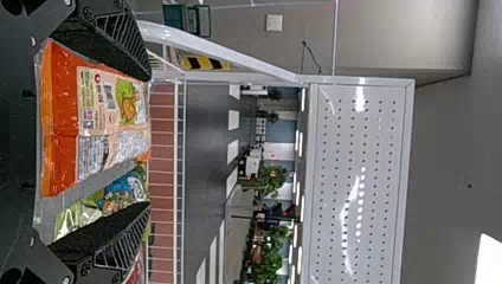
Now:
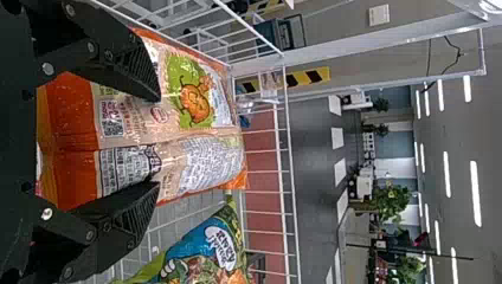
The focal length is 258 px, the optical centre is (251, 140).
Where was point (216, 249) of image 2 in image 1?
[133, 189]
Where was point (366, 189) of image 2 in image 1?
[253, 168]
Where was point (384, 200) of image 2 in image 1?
[267, 178]
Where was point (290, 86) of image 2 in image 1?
[193, 69]
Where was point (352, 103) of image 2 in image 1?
[250, 89]
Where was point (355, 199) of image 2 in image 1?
[243, 176]
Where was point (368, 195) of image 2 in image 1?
[254, 174]
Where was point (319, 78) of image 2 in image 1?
[219, 66]
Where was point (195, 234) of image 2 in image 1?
[122, 180]
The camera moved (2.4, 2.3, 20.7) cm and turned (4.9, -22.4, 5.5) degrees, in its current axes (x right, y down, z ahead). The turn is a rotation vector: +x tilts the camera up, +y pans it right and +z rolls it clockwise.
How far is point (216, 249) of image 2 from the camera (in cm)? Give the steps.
Match in image 1: (133, 189)
Lens distortion: small
With the camera's turn undone = (133, 189) rotated by (-4.9, 22.4, -5.5) degrees = (246, 213)
Disparity in y = 213 - 249 = -36 px
Pixels from centre = 213 - 140 = 73 px
Depth = (focal length * move down - pixels from centre * move ahead) / disparity = (258 * 2.3 - 73 * 20.7) / (-36) = (593.4 - 1511.1) / (-36) = -917.7 / (-36) = 25.5 cm
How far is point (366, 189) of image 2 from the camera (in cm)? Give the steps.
Match in image 1: (253, 168)
Lens distortion: small
With the camera's turn undone = (253, 168) rotated by (-4.9, 22.4, -5.5) degrees = (365, 189)
Disparity in x = 365 - 366 = -1 px, too small to triangulate
Estimated depth: about 810.8 cm
